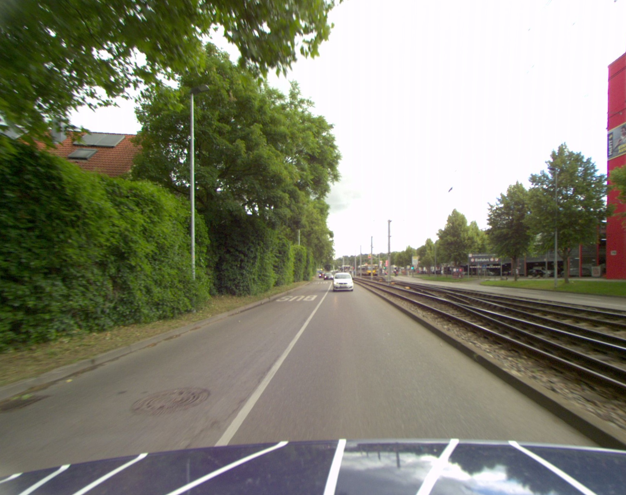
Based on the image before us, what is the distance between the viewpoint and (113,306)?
8464 mm

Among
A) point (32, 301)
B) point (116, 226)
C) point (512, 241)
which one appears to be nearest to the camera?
point (32, 301)

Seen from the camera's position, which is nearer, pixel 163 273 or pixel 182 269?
pixel 163 273

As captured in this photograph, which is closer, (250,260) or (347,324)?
(347,324)

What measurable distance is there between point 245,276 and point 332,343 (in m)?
11.9

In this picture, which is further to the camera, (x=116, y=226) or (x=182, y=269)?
(x=182, y=269)

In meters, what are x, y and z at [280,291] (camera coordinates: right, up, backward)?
(-2.37, -3.39, -25.47)

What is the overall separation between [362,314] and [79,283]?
27.0 ft

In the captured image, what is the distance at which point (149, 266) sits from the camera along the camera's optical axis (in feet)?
32.9

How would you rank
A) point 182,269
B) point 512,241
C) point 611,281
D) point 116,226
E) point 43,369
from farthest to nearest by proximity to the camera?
1. point 512,241
2. point 611,281
3. point 182,269
4. point 116,226
5. point 43,369

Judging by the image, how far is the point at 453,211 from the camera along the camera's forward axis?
59.0m

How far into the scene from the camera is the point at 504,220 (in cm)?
3798

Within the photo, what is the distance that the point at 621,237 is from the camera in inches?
1202

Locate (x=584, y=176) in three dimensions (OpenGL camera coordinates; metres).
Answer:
(24.74, 6.45, -28.54)

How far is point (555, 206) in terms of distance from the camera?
27821mm

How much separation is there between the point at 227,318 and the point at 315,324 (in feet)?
12.8

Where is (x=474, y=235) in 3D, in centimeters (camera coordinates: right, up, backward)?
(2834, 208, -5580)

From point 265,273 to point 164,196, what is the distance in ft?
34.9

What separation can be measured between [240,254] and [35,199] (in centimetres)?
1246

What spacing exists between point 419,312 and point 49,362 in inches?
388

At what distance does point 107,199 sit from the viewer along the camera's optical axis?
882 cm

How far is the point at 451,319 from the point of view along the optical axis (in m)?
9.17

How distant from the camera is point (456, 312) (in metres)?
11.6
